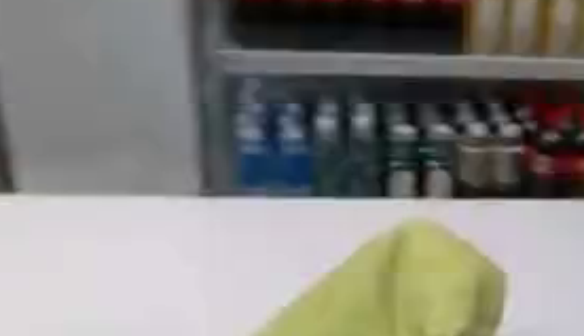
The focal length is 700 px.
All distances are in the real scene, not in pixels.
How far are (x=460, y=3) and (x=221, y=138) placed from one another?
520 millimetres

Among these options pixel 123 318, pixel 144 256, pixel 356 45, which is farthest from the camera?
pixel 356 45

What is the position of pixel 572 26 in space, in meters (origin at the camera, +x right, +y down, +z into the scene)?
(0.533, -0.271, 1.272)

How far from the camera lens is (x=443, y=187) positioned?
1382mm

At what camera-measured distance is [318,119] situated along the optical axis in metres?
1.36

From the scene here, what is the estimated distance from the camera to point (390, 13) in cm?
129.6

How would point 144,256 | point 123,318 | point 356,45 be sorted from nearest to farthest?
point 123,318 < point 144,256 < point 356,45

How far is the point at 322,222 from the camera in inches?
23.07

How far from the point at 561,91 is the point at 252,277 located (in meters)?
1.16

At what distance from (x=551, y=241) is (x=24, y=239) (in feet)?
1.36

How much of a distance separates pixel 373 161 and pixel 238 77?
17.34 inches

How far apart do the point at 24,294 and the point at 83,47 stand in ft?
5.01

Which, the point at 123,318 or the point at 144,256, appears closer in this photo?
the point at 123,318

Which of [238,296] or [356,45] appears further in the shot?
[356,45]

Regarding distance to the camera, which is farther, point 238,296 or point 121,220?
point 121,220

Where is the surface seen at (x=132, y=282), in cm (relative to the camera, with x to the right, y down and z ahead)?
(-10.9, 8.1, 51.1)

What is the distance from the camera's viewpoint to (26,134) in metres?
2.04

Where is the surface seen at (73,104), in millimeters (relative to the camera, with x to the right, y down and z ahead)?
(-575, -168, 1999)

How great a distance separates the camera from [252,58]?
1294mm

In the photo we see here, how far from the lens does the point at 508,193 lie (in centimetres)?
137.6

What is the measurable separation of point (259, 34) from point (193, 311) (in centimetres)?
91.3

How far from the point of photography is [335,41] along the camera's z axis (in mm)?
1303

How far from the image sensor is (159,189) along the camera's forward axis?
6.858ft
